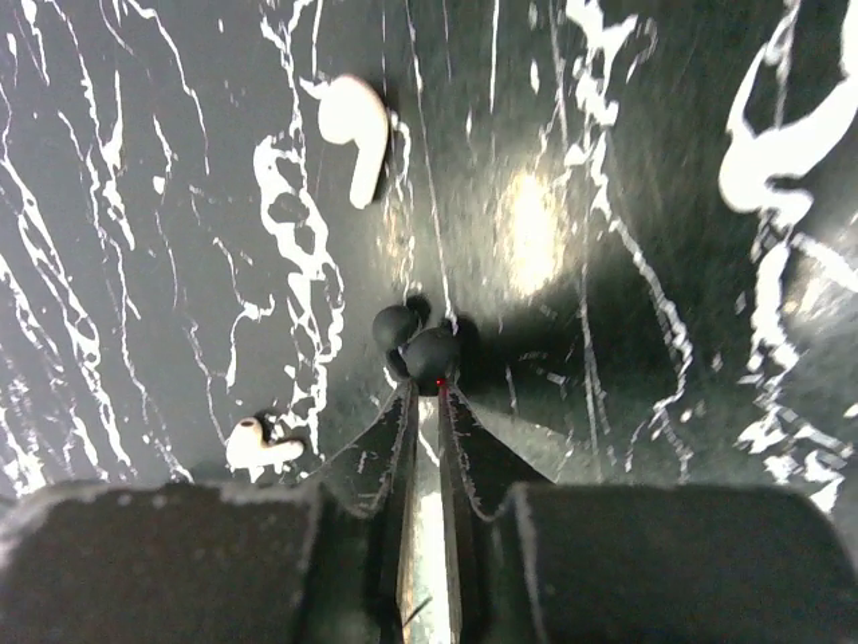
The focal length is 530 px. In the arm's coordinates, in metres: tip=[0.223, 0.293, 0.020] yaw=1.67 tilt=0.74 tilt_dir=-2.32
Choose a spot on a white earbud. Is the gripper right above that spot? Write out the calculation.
White earbud: pixel (353, 114)
Where the gripper would land: (428, 396)
Gap right in the image ≈ -0.018 m
Gap up in the image ≈ 0.075 m
Image right, in the arm's axes = (cos(yaw), sin(yaw)) = (cos(1.67), sin(1.67)) = (-0.099, 0.995)
Image up, in the arm's axes = (-sin(yaw), cos(yaw)) = (-0.995, -0.099)
Move = gap right × image right + gap up × image up = -0.018 × (-0.099, 0.995) + 0.075 × (-0.995, -0.099) = (-0.073, -0.025) m
New position = tip + move = (0.223, 0.293) + (-0.073, -0.025) = (0.150, 0.268) m
Length of the move = √((-0.073)² + (-0.025)²) = 0.077 m
Lined up (within 0.02 m)? 0.077 ≥ 0.02, so no
